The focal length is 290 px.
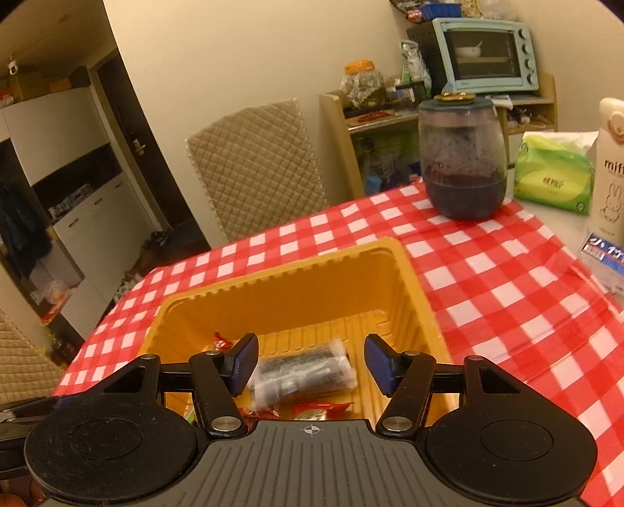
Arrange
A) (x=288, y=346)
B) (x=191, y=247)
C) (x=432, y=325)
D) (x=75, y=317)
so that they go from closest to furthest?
1. (x=432, y=325)
2. (x=288, y=346)
3. (x=75, y=317)
4. (x=191, y=247)

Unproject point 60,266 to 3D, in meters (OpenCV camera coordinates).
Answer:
(-1.877, -0.021, 1.580)

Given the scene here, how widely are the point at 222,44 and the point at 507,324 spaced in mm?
1277

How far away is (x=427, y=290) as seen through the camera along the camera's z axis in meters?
0.287

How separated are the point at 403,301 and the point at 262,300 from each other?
0.142m

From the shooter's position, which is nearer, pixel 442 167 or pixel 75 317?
pixel 442 167

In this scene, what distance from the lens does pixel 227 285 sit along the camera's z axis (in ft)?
0.964

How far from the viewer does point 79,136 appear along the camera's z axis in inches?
70.77

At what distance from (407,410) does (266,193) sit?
3.358ft

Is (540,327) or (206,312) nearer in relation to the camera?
(540,327)

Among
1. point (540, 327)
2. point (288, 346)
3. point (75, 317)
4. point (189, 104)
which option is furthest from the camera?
point (75, 317)

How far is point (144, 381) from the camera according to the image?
0.224 feet

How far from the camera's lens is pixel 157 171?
103.58 inches

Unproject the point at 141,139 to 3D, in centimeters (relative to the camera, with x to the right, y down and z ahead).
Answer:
(-174.5, -133.7, 242.0)

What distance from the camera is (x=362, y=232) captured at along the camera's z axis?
40.9 centimetres

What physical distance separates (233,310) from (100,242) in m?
2.379

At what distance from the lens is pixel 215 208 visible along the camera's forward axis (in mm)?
1017

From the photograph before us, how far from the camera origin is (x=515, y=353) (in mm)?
195

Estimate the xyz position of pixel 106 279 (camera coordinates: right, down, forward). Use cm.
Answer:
(-168.2, 8.0, 196.6)

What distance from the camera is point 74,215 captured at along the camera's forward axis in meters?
1.702

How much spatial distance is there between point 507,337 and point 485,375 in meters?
0.180

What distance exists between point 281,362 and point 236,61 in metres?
1.174
